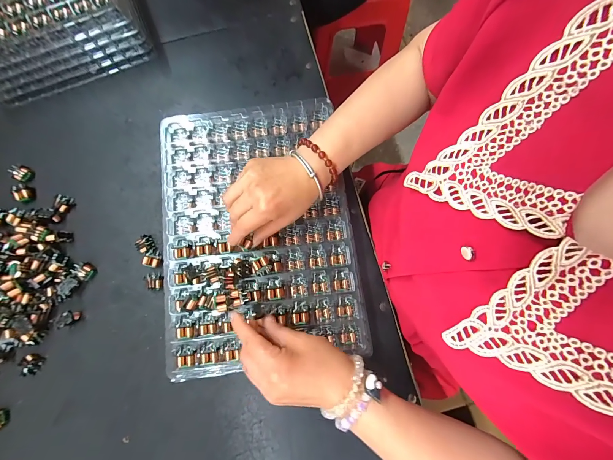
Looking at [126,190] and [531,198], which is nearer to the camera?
[531,198]

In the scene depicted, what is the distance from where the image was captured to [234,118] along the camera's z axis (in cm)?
37.9

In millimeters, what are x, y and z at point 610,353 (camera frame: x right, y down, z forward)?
(154, 63, 136)

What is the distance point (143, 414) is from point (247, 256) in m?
0.230

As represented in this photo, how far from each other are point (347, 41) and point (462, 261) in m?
1.385

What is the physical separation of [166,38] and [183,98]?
112mm

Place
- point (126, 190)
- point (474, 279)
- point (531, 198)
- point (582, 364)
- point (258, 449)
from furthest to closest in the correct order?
point (126, 190)
point (258, 449)
point (474, 279)
point (531, 198)
point (582, 364)

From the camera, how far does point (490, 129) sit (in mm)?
183

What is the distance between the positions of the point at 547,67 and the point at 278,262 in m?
0.283

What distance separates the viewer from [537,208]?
16.5 centimetres

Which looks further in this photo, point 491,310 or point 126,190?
point 126,190

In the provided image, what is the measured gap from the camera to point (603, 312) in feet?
0.448

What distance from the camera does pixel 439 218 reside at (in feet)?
0.713

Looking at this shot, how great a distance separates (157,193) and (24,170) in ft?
0.641

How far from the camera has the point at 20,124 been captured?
0.411 metres

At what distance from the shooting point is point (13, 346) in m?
0.337

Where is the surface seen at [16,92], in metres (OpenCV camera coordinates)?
(-0.435, -0.206, 0.402)

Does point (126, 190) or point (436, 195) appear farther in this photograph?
point (126, 190)

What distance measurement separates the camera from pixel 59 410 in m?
0.336

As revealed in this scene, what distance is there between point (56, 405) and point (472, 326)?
480mm

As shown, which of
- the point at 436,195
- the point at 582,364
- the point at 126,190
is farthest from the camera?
the point at 126,190

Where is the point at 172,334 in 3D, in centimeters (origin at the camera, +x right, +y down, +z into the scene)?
(-15.9, 12.4, 31.9)

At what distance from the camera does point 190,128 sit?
0.383 metres
